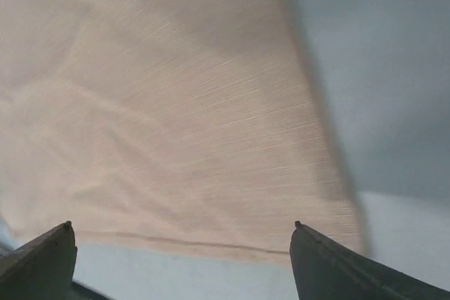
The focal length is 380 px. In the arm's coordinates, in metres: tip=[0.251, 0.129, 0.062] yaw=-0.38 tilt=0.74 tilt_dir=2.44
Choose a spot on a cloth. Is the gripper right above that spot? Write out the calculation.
Cloth: pixel (110, 89)
Where the gripper would land: (253, 170)
Offset right in the image ≈ -0.098 m
Offset up in the image ≈ 0.013 m
Image right, in the arm's axes = (cos(yaw), sin(yaw)) = (cos(-0.38), sin(-0.38)) = (0.929, -0.371)
Image up, in the arm's axes = (-sin(yaw), cos(yaw)) = (0.371, 0.929)
Move = offset right × image right + offset up × image up = -0.098 × (0.929, -0.371) + 0.013 × (0.371, 0.929) = (-0.086, 0.048) m
New position = tip + move = (0.251, 0.129) + (-0.086, 0.048) = (0.165, 0.177) m
Length of the move = √((-0.086)² + 0.048²) = 0.098 m
Lined up (within 0.02 m)? 0.098 ≥ 0.02, so no
